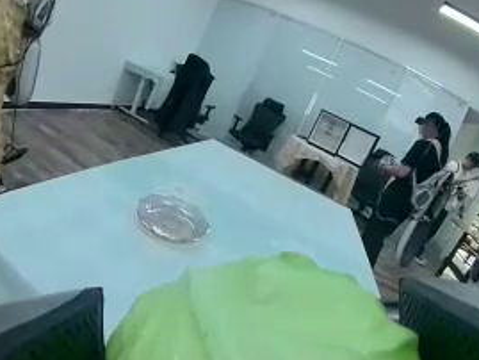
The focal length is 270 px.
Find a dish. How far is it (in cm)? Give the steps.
Location: (175, 220)
Edges: (140, 200), (201, 236)
Size in pixels = √((201 − 140)² + (236 − 200)²) = 71 px
True size ≈ 15.7 cm
Depth = focal length × true size / size in pixels = 270 × 15.7 / 71 = 59.7 cm
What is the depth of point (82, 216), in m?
0.450
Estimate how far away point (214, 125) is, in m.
4.564
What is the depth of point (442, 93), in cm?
370.2
